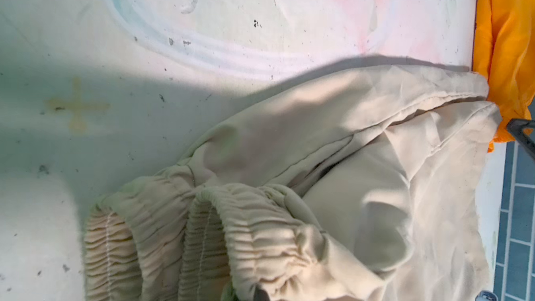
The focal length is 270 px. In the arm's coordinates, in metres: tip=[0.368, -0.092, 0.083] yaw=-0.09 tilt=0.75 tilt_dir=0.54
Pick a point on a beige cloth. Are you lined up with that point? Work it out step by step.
Beige cloth: at (361, 116)
Going straight down, the gripper lands at: (169, 235)
Error right in the image ≈ 0.152 m
Error up in the image ≈ 0.065 m
Image right, in the arm's axes = (cos(yaw), sin(yaw)) = (cos(-0.09), sin(-0.09)) = (0.996, -0.090)
Image up, in the arm's axes = (-sin(yaw), cos(yaw)) = (0.090, 0.996)
Move = error right · image right + error up · image up = 0.152 · (0.996, -0.090) + 0.065 · (0.090, 0.996) = (0.157, 0.051) m
Goal = tip + move = (0.368, -0.092) + (0.157, 0.051) = (0.525, -0.041) m
Distance to move = √(0.157² + 0.051²) = 0.165 m
Lined up (within 0.02 m)? 0.165 ≥ 0.02, so no
